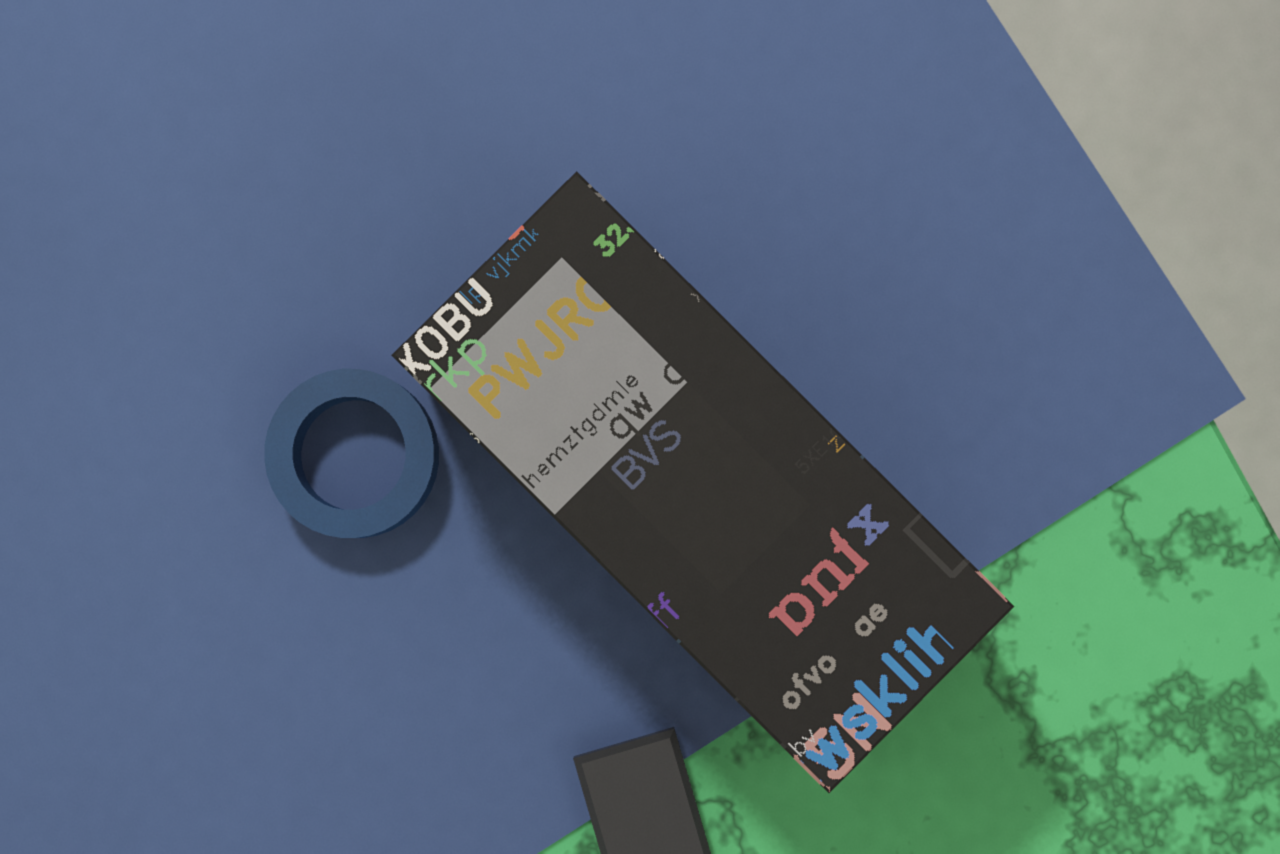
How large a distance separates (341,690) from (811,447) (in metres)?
0.17

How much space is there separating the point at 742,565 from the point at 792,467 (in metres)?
0.03

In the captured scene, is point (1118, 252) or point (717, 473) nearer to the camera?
point (717, 473)

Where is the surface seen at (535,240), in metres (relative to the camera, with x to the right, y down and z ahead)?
(-0.027, -0.047, 0.640)

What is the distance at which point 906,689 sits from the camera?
63.5 centimetres

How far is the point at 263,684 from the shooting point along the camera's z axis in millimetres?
727

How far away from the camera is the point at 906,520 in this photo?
63.7cm

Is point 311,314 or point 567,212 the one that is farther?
point 311,314

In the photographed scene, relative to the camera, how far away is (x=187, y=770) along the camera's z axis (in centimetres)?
72.6

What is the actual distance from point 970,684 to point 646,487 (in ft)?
0.47

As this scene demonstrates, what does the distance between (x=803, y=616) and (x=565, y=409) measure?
8.0cm

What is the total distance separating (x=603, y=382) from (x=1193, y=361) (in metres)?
0.19

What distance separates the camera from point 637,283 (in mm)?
640

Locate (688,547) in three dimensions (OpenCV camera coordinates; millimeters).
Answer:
(12, 30, 637)

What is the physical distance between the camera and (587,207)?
64.1 cm

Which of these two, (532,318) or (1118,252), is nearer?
(532,318)

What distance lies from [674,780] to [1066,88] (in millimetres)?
723

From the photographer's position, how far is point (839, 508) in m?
0.64

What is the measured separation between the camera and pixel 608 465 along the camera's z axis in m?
0.64

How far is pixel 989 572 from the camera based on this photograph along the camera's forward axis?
73.0 centimetres

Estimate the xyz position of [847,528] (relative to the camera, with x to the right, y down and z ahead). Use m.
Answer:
(0.052, 0.026, 0.637)
